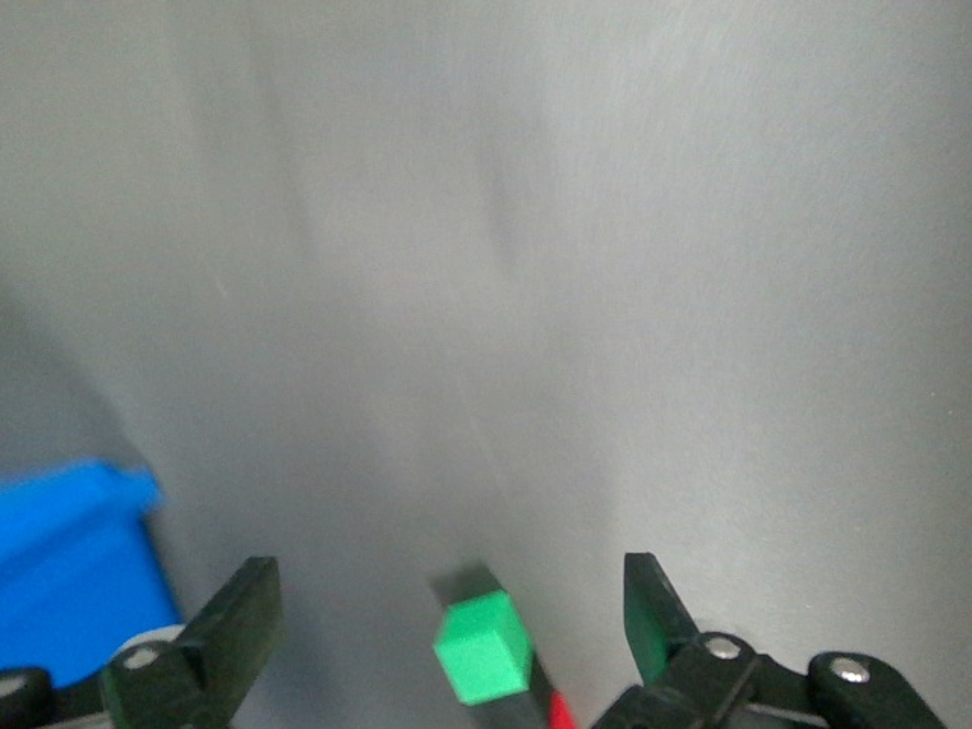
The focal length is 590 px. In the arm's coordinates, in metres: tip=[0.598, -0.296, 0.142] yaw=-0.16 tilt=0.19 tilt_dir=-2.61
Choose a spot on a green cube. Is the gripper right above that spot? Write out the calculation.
Green cube: at (483, 649)
Going straight down, the gripper lands at: (511, 434)
Offset right in the image ≈ -0.007 m
Offset up in the image ≈ -0.084 m
Image right, in the arm's axes = (cos(yaw), sin(yaw)) = (cos(-0.16), sin(-0.16)) = (0.987, -0.159)
Image up, in the arm's axes = (-sin(yaw), cos(yaw)) = (0.159, 0.987)
Move = offset right × image right + offset up × image up = -0.007 × (0.987, -0.159) + (-0.084) × (0.159, 0.987) = (-0.020, -0.082) m
Target = tip + move = (0.598, -0.296) + (-0.020, -0.082) = (0.578, -0.378) m
Length of the move = √((-0.020)² + (-0.082)²) = 0.084 m
Lined up (within 0.02 m)? 0.084 ≥ 0.02, so no
